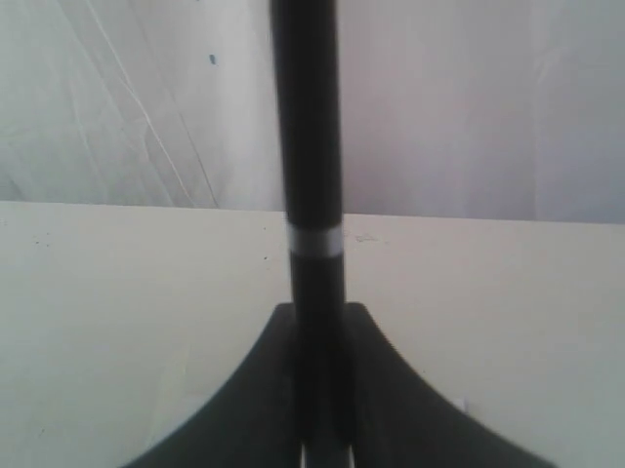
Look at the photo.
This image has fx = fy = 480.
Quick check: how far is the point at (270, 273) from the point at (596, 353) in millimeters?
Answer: 259 mm
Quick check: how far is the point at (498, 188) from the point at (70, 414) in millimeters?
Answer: 442 mm
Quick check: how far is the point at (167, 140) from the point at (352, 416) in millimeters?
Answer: 606 mm
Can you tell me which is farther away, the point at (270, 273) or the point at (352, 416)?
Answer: The point at (270, 273)
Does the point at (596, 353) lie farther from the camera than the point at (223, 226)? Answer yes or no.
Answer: No
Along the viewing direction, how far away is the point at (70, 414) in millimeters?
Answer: 370 mm
